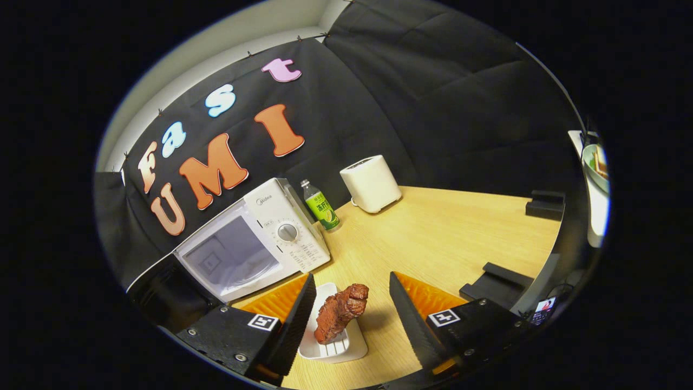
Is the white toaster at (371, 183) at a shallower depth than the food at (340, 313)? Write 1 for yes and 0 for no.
0
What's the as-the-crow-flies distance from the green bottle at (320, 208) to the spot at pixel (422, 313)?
Close to 50.6 cm.
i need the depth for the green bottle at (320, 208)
I'd say 56.0 cm.
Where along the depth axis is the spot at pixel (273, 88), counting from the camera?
About 71.3 cm from the camera.
